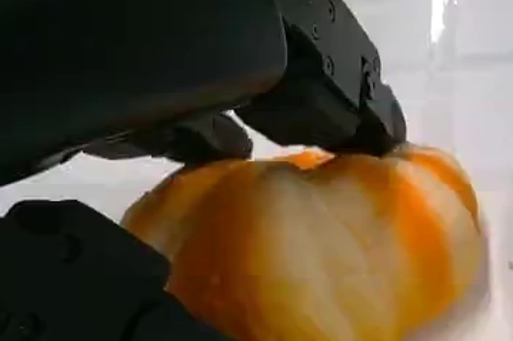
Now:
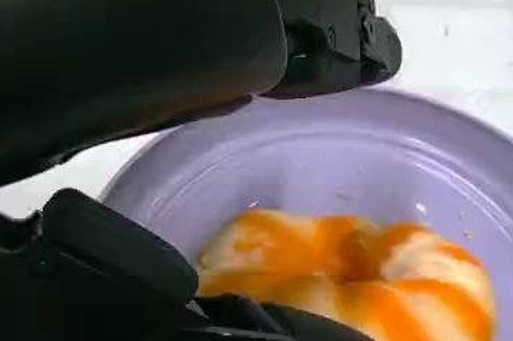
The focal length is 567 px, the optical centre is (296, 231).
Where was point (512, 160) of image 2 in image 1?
out of view
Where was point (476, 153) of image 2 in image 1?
out of view
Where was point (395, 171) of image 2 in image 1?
out of view
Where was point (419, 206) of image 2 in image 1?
out of view
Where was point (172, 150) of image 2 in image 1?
out of view
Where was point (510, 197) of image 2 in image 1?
out of view
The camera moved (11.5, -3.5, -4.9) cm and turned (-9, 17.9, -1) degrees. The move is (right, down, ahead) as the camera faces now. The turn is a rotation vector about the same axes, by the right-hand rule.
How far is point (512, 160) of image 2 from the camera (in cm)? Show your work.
In image 1: out of view, so can't triangulate
Depth ≈ 23.9 cm
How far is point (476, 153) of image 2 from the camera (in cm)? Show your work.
In image 1: out of view, so can't triangulate
Depth ≈ 24.7 cm
